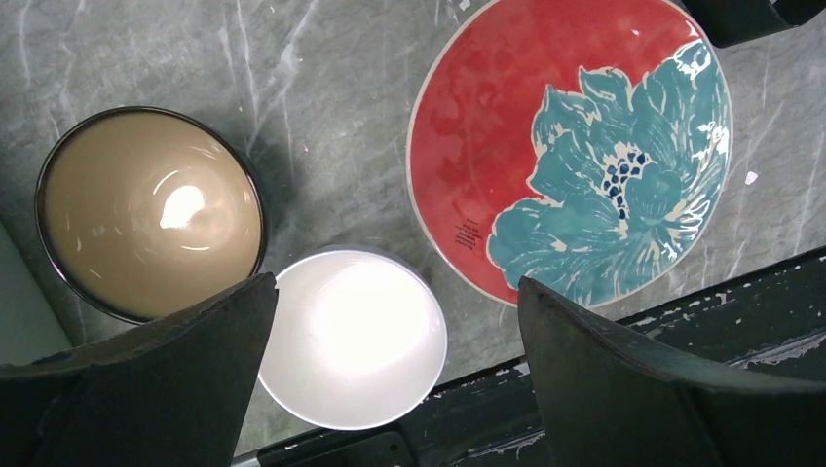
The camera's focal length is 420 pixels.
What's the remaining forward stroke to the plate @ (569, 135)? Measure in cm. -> about 15.3 cm
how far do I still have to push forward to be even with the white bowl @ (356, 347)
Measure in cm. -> about 4.7 cm
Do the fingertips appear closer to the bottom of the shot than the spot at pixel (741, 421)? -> no
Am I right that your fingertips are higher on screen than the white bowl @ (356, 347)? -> yes
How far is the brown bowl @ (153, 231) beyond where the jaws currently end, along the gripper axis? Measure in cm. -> about 9.4 cm
